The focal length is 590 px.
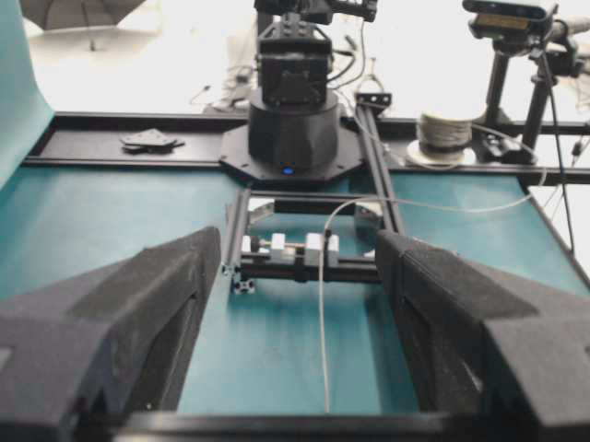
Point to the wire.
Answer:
(322, 322)

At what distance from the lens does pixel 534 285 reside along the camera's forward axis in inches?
4.32

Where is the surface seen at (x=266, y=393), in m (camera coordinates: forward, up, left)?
(0.477, -0.144, 0.015)

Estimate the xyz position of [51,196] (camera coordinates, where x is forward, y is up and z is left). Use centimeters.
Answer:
(74.1, 2.6, 29.6)

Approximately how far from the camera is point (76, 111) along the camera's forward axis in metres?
0.953

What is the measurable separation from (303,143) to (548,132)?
1.413ft

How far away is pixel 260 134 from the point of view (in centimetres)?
79.5

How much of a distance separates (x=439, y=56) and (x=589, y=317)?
2833 millimetres

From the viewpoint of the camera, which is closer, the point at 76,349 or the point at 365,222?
the point at 76,349

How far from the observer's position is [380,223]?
0.668 metres

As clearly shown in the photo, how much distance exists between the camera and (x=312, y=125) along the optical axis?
0.773 m

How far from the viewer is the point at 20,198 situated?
0.737 m

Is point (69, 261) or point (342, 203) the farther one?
point (342, 203)

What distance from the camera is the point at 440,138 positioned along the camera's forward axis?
2.758 feet

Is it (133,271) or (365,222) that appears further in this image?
(365,222)

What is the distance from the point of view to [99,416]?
0.085 metres

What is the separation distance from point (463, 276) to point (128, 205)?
652 mm

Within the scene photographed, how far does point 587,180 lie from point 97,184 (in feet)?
2.183
